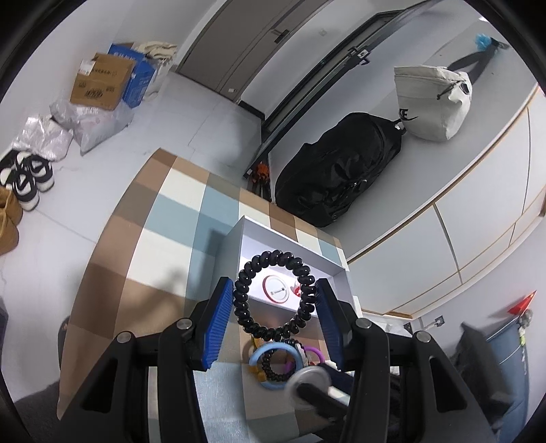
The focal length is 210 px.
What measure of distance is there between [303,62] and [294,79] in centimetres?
23.8

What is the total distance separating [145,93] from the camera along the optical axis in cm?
96.3

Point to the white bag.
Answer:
[433,102]

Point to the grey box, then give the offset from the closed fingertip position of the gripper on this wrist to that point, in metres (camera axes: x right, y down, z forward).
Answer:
(342,283), offset (0.106, 0.042, 0.168)

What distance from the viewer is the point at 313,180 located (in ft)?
1.965

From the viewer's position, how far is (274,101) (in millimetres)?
2123

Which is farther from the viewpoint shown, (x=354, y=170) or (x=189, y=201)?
(x=354, y=170)

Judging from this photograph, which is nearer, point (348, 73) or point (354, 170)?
point (354, 170)

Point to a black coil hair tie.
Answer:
(275, 295)

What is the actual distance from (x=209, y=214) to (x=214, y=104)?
1.913 metres

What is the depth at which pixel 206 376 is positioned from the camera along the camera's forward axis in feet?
0.506

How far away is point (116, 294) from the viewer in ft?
0.474

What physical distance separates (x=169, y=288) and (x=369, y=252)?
0.557 m

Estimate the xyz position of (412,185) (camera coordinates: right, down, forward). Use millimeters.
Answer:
(384, -130, 477)

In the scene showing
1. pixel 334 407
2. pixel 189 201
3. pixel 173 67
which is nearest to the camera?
pixel 334 407

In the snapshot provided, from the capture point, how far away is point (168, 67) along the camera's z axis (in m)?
0.963

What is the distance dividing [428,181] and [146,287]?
0.623 meters

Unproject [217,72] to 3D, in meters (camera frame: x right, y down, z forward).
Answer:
(-0.614, -1.781, 1.785)

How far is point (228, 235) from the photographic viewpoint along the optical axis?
245mm

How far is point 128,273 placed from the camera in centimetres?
16.5
